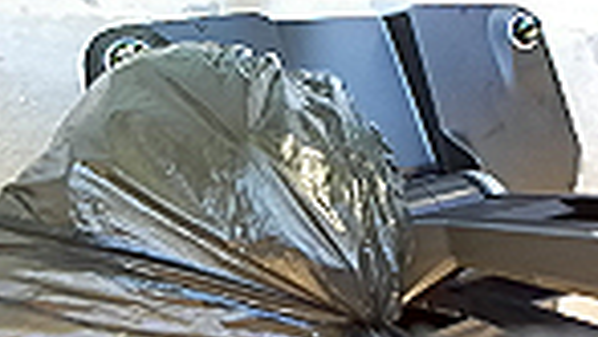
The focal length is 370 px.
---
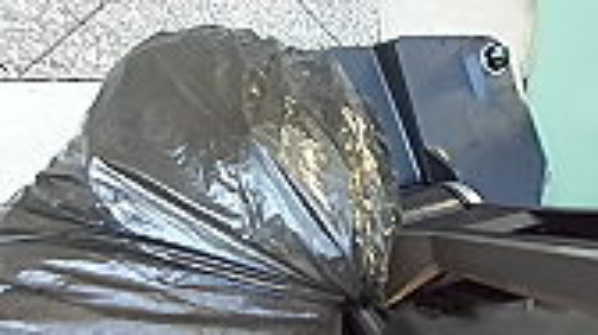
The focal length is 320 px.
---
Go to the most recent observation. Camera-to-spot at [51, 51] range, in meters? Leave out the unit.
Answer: 0.645
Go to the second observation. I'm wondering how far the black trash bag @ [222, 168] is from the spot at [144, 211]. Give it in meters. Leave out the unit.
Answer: 0.038
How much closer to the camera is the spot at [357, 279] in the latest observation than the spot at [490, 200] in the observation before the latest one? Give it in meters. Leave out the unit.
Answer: 0.233
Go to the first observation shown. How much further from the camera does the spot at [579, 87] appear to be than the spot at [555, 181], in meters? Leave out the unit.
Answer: 0.500
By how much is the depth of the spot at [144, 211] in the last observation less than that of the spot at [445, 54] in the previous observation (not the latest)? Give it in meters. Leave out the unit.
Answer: 0.388
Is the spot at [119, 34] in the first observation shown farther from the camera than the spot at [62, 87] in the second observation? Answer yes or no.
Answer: no
